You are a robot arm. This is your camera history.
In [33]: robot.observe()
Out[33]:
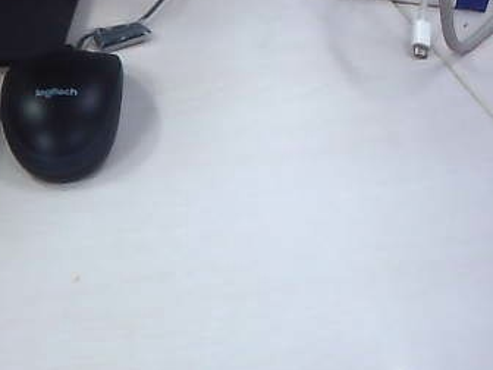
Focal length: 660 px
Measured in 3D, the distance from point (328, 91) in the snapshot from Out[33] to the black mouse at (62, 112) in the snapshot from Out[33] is 158 mm.
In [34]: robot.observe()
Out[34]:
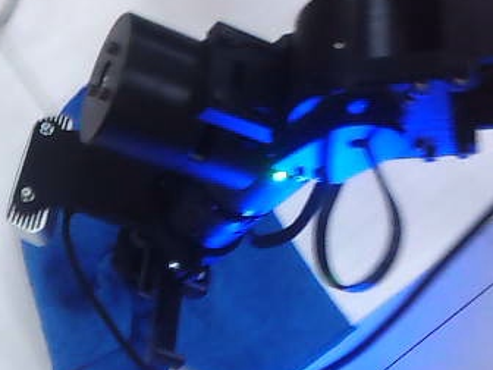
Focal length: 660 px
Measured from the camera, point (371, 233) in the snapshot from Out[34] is 520 mm away.
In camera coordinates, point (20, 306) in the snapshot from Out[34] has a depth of 446 mm.
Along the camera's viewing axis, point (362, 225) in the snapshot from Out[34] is 521 mm out.
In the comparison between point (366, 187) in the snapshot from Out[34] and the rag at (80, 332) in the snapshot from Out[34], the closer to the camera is the rag at (80, 332) in the snapshot from Out[34].
